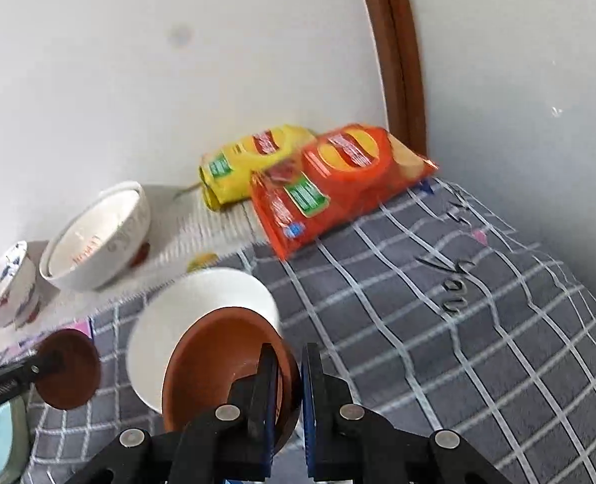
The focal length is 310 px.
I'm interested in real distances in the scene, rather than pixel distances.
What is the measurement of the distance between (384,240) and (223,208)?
8.78 inches

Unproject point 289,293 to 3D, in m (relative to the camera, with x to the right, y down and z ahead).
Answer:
(-0.007, 0.045, 0.271)

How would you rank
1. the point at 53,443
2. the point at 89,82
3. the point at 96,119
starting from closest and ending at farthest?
the point at 53,443 < the point at 89,82 < the point at 96,119

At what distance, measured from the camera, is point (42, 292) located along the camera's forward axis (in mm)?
405

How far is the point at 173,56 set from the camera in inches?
14.74

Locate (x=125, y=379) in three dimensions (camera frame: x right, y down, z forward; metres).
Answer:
(-0.171, 0.131, 0.248)

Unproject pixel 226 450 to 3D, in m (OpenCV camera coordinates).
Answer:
(-0.016, 0.048, 0.058)

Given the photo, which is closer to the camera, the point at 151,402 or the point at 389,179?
the point at 151,402

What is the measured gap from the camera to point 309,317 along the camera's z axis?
0.826ft

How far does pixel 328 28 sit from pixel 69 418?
64.0 cm

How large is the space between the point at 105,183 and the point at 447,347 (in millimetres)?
526

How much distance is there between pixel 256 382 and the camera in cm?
8.5

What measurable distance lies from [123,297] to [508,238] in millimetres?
441

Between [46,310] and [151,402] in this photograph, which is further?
[46,310]

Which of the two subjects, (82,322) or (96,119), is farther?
(96,119)

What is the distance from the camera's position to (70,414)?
0.735 feet

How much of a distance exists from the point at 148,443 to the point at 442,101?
0.541 meters

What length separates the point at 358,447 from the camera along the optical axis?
60 millimetres

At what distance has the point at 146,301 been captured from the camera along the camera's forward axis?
30.9 cm

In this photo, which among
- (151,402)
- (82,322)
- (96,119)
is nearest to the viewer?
(151,402)

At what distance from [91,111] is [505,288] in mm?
565

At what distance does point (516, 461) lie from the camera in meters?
0.125

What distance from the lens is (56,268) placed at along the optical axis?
354 millimetres
